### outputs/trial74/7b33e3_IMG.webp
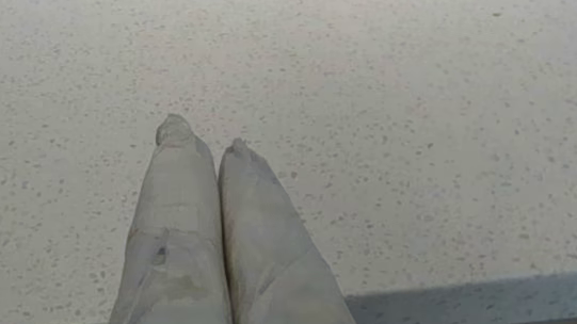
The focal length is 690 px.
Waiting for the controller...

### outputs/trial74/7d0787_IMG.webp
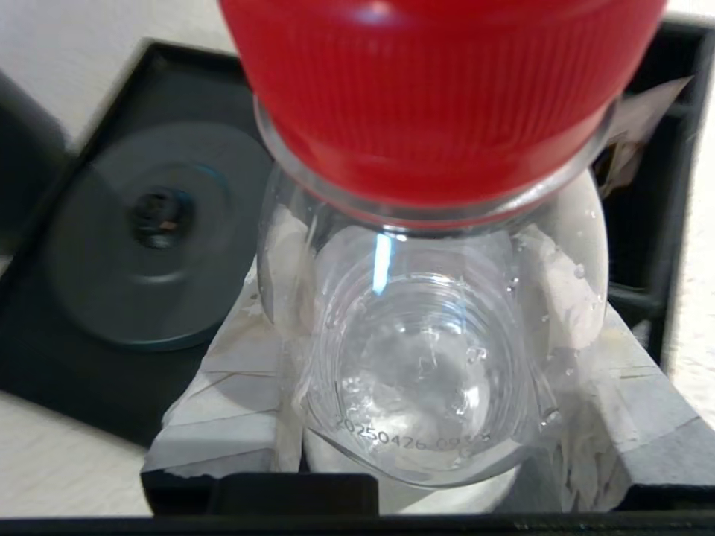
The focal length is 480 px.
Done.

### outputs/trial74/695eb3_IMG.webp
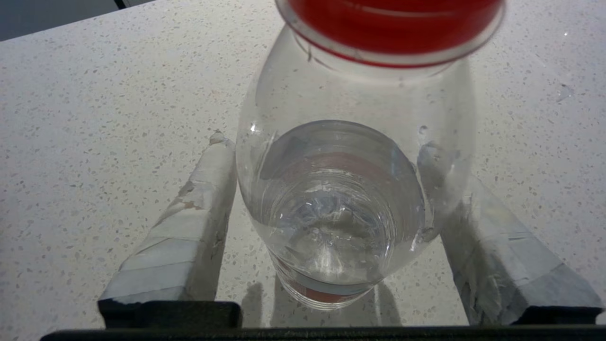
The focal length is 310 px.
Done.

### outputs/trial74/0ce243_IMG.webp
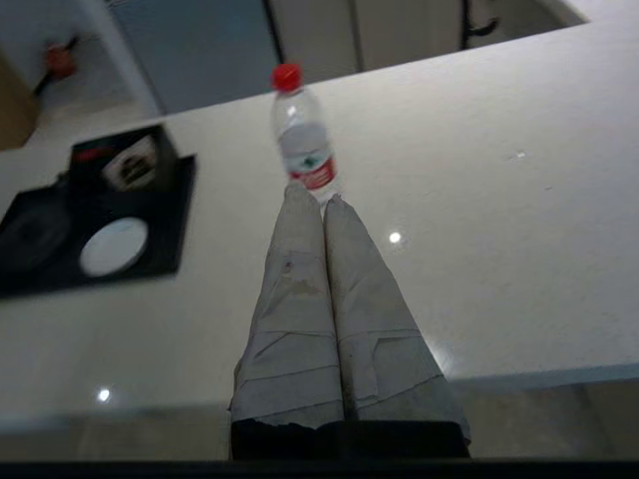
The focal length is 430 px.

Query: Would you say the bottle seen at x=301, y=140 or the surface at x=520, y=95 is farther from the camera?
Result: The surface at x=520, y=95, I'd say.
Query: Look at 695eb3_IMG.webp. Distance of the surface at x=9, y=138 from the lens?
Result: It's about 261 mm away.
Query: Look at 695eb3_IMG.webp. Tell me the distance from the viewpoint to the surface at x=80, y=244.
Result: It's 220 mm away.
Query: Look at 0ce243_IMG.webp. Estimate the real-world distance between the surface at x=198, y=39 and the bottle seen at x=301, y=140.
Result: About 1592 mm.
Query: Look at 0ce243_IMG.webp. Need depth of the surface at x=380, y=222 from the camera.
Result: The surface at x=380, y=222 sits about 579 mm away.
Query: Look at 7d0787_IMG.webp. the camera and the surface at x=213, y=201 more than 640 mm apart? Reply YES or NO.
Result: NO.
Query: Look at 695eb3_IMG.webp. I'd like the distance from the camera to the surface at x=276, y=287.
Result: Roughly 209 mm from the viewpoint.
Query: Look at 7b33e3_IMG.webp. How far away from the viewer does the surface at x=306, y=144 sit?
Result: It's roughly 424 mm from the lens.
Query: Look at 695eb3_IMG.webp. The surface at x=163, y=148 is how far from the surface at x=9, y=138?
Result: Roughly 137 mm.
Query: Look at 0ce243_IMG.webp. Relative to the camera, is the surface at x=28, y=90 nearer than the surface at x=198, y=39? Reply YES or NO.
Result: NO.
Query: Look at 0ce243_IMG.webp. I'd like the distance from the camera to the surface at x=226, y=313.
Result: Around 527 mm.
